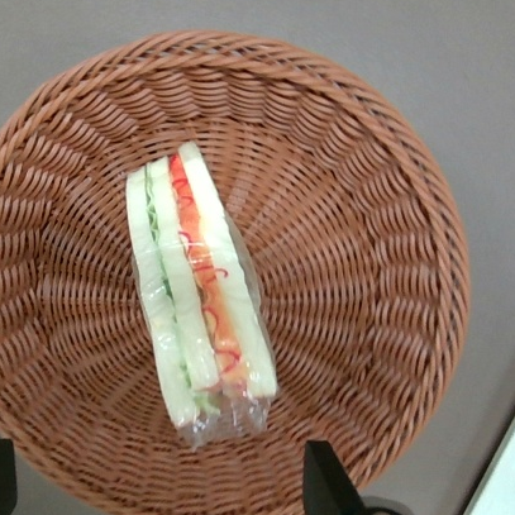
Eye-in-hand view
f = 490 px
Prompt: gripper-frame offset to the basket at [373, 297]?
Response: Right 12.4 cm, up 2.3 cm, forward 15.3 cm.

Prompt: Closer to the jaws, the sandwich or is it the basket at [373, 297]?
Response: The sandwich.

